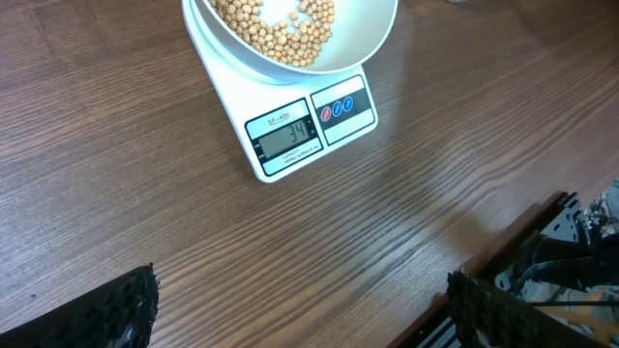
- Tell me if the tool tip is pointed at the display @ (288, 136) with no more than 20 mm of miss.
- no
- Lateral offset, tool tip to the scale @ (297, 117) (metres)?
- left: 0.012 m
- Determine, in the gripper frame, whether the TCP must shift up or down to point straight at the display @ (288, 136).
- down
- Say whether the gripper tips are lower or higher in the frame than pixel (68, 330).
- higher
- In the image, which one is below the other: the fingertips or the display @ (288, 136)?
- the fingertips
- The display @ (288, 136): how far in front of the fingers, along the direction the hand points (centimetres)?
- 21.4 cm
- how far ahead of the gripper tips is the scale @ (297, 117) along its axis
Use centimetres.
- 22.4 cm
